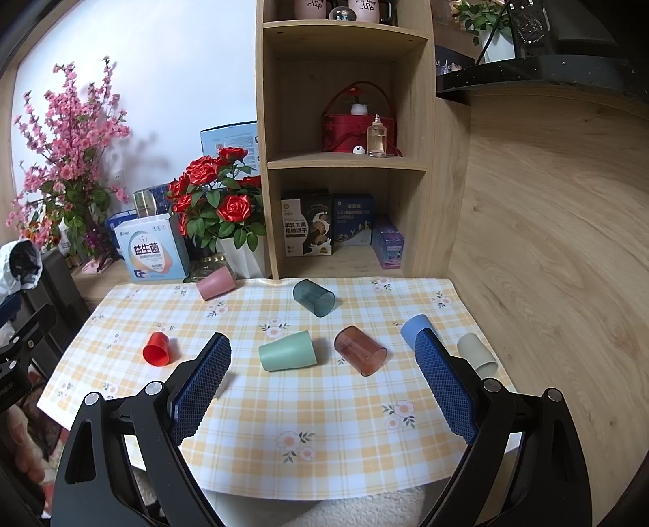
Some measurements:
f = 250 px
> How far into the scene is the brown cup near (360, 355), counting from the camera?
0.436 m.
> How far into the scene is the green cup near (288, 356), counting from the camera?
0.454 m.
> How far into the scene is the surface at (280, 57), counting from the camera?
0.622 m.
> How far into the scene is the surface at (383, 161), counting from the camera?
0.577 m.
> How far into the scene is the surface at (114, 210), counting from the camera?
0.935 m.
> How far into the scene is the surface at (364, 249), counting from the camera?
0.972 m.
> What's the depth to the surface at (248, 289)?
0.715 m.
> Roughly how far is the brown cup near (360, 355) from the surface at (248, 289) in the actual scene?
0.409 m.
